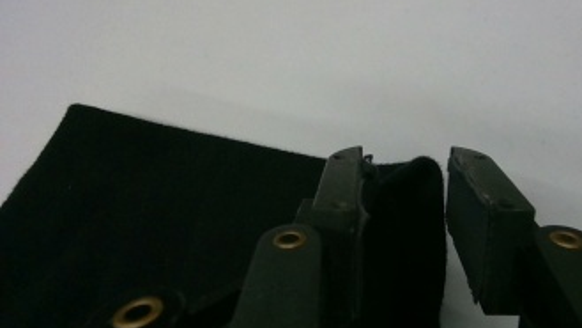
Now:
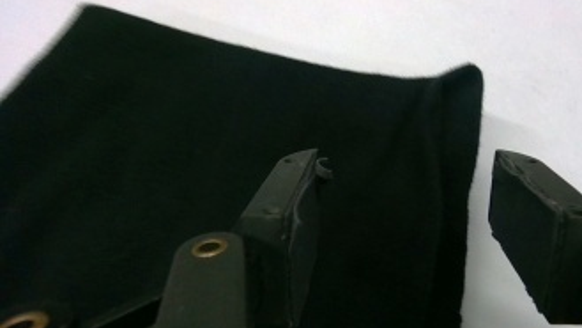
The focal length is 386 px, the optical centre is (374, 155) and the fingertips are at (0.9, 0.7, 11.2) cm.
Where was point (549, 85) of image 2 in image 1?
[562, 137]
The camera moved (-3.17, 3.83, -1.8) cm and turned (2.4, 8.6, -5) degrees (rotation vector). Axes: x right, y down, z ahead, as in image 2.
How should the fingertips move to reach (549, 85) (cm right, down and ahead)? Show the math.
In image 1: (562, 137)
Lens distortion: small
With the camera's turn undone = (562, 137) rotated by (-2.4, -8.6, 5) degrees = (495, 167)
Disparity in y = 167 - 85 = 82 px
Pixels from centre = 167 - 155 = 12 px
Depth = (focal length * move down - pixels from centre * move ahead) / disparity = (386 * 3.83 - 12 * (-1.8)) / 82 = (1478.38 - (-21.6)) / 82 = 1499.98 / 82 = 18.3 cm
Right of the camera = (x - centre x) * depth / focal length = (549 - 374) * 18.3 / 386 = 8.3 cm
Down from the camera = (y - centre y) * depth / focal length = (85 - 155) * 18.3 / 386 = -3.3 cm
From the fingertips = (right, down, depth) - fingertips = (8.3, -3.3, 18.3) - (0.9, 0.7, 11.2) = (7.4, -4.0, 7.1) cm
Between the fingers? no
